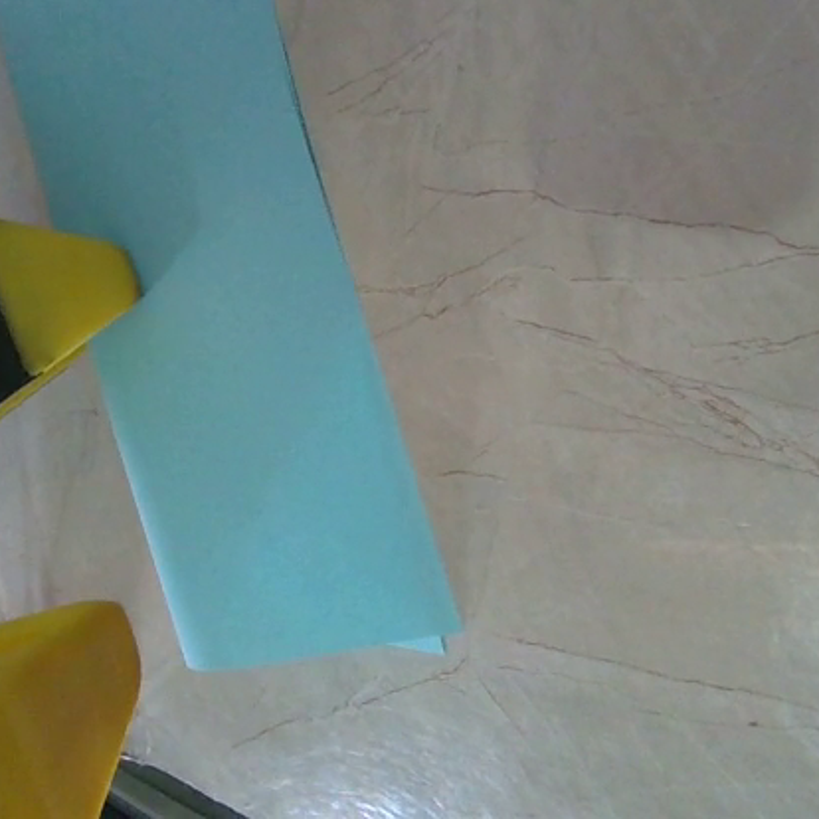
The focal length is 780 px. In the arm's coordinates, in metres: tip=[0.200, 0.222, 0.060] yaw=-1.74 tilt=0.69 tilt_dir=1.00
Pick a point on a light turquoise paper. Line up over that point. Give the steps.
Light turquoise paper: at (264, 454)
Where the gripper would land: (697, 501)
Gap right in the image ~ -0.124 m
Gap up in the image ~ -0.017 m, after correcting for the viewing angle (in raw pixels, the point is above the landing spot)
Image right, in the arm's axes = (cos(yaw), sin(yaw)) = (cos(-1.74), sin(-1.74)) = (-0.168, -0.986)
Image up, in the arm's axes = (-sin(yaw), cos(yaw)) = (0.986, -0.168)
Move = gap right * image right + gap up * image up = -0.124 * (-0.168, -0.986) + (-0.017) * (0.986, -0.168) = (0.004, 0.125) m
Target = tip + move = (0.200, 0.222) + (0.004, 0.125) = (0.204, 0.347) m
Distance to move = sqrt(0.004**2 + 0.125**2) = 0.125 m
Lined up before the move (within 0.02 m)? 0.125 >= 0.02, so no
